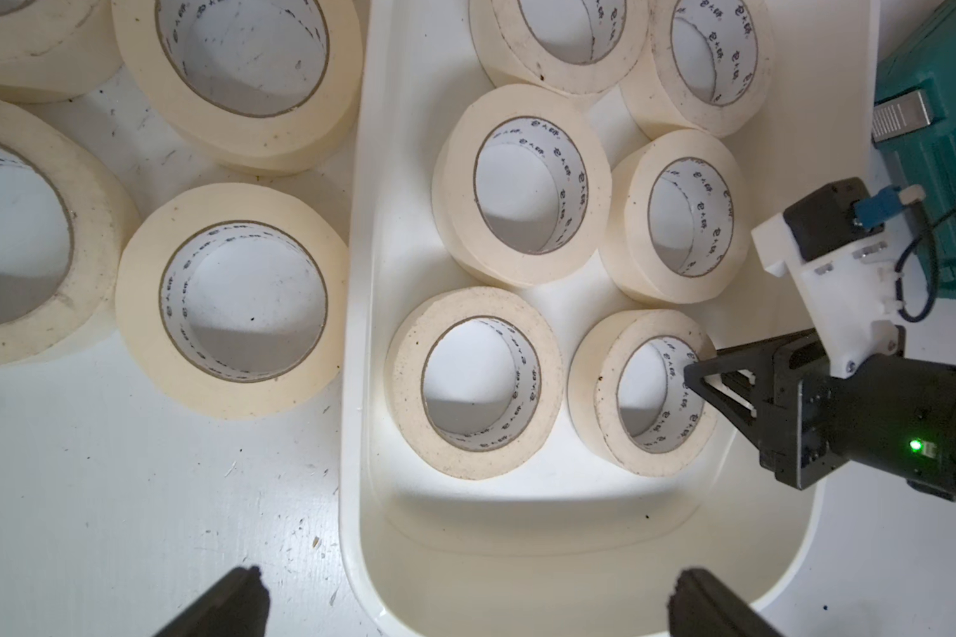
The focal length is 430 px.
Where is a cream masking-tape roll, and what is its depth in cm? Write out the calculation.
Location: (520, 188)
Edges: (432, 185), (610, 185)
Size in pixels = 610 - 432 = 178 px
Real size ≈ 12.0 cm
Distance from the camera = focal length * real size / size in pixels = 430 * 12.0 / 178 = 29.0 cm
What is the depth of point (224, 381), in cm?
22.3
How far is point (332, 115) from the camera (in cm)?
23.2
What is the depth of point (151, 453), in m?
0.245
